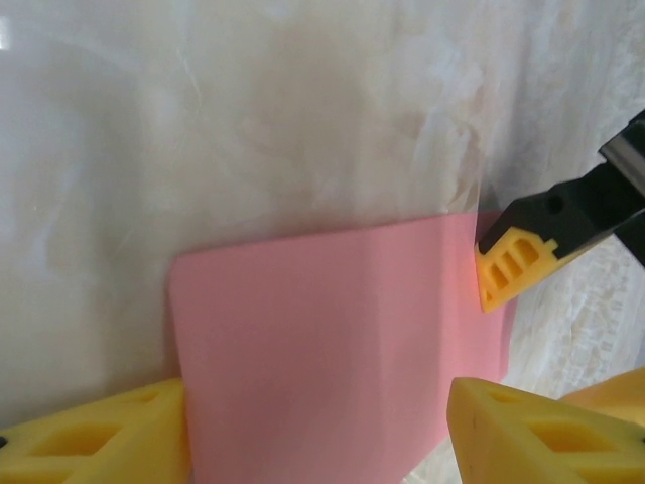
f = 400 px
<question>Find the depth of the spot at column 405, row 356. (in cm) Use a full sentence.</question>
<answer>The photo places the spot at column 405, row 356 at a depth of 15 cm.</answer>
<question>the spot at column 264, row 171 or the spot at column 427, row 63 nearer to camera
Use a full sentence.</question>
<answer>Comparing how far the spot at column 264, row 171 and the spot at column 427, row 63 are from the camera, the nearer is the spot at column 264, row 171.</answer>
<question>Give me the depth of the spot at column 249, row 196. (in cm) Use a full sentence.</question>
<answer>Relative to the camera, the spot at column 249, row 196 sits at a depth of 10 cm.</answer>
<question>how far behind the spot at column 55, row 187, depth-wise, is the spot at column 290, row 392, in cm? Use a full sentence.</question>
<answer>Behind the spot at column 55, row 187, at a greater camera distance, sits the spot at column 290, row 392, by 5 cm.</answer>
